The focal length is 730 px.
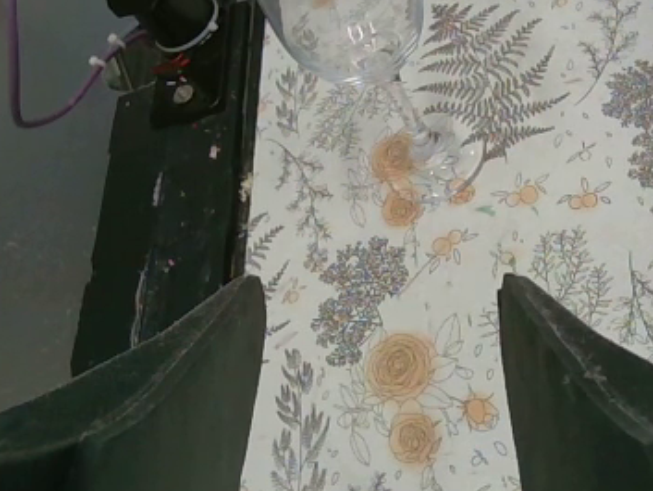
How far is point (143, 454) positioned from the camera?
3.15 inches

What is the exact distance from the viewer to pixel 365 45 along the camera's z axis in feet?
1.16

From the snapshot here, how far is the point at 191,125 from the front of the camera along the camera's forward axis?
0.60m

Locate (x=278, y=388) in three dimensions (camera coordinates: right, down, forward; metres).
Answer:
(-0.028, 0.085, 0.448)

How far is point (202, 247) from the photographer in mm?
535

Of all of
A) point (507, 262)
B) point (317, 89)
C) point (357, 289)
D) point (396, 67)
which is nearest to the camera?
point (396, 67)

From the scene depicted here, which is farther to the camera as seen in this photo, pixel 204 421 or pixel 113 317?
pixel 113 317

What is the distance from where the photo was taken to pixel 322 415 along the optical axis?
42.6 cm

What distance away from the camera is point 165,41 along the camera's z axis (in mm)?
629

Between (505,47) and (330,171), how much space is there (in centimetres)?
15.0

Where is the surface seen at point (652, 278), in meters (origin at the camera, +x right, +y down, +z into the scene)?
(0.173, 0.018, 0.375)

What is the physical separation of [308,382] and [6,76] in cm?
52.6

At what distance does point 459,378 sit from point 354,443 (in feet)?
0.23

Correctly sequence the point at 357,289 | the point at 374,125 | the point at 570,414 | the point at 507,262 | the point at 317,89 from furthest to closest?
the point at 317,89, the point at 374,125, the point at 357,289, the point at 507,262, the point at 570,414

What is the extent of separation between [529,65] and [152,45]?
13.86 inches

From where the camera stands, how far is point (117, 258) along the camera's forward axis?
56.4 centimetres

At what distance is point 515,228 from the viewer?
1.393ft

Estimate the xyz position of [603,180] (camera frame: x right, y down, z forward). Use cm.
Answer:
(16.3, -3.8, 41.3)

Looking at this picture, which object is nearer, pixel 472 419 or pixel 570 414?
pixel 570 414

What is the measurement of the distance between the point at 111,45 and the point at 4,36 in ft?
0.62

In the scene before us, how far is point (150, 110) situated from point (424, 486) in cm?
40.2

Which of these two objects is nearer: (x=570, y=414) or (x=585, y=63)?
(x=570, y=414)

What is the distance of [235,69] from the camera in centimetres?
61.1
